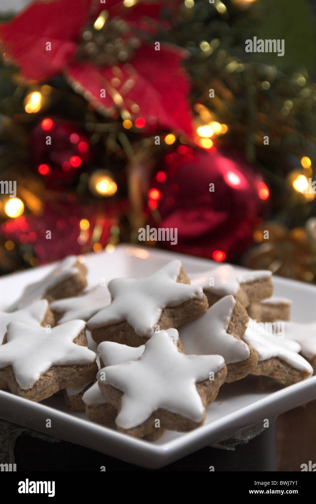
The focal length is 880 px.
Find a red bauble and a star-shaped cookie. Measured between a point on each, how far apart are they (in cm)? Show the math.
Red bauble: pixel (206, 204), depth ≈ 51.4 cm
Star-shaped cookie: pixel (163, 385), depth ≈ 34.7 cm
Difference in the image plane ≈ 8.5 cm
Depth difference = 51.4 - 34.7 = 16.7 cm
Total distance = √(difference in the image plane² + depth difference²) = √(8.5² + 16.7²) = 18.7 cm
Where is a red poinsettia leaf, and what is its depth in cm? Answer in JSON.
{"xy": [141, 87], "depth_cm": 51.2}
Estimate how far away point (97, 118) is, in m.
0.542
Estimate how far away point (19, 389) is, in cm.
35.9
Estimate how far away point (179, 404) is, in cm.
34.0
